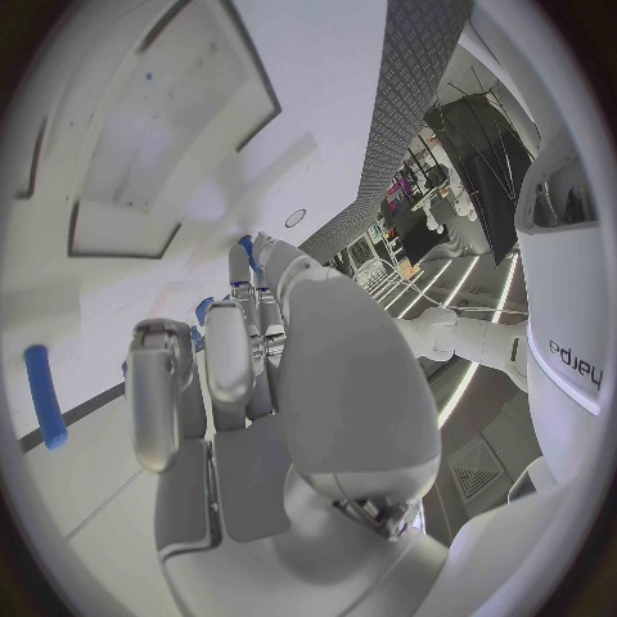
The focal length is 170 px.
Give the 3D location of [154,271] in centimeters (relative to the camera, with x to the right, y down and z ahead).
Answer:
(-9.2, -1.8, 8.4)

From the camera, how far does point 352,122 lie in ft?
0.280

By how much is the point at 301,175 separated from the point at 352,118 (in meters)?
0.047

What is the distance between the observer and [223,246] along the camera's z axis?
0.115m

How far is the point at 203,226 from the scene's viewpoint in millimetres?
86

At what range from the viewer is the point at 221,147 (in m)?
0.043

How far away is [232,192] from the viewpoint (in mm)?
79

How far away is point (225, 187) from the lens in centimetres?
7.3

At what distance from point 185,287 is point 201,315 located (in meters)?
0.048

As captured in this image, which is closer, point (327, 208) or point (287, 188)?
point (287, 188)

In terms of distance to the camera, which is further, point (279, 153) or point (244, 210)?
point (244, 210)

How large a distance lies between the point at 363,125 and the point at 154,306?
0.195 metres

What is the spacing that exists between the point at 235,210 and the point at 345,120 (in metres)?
0.081

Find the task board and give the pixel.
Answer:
(171, 130)

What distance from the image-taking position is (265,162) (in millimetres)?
77

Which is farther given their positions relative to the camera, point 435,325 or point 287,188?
point 435,325

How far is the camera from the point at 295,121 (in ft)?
0.213

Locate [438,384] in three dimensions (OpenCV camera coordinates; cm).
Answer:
(267.3, 121.3, 264.4)
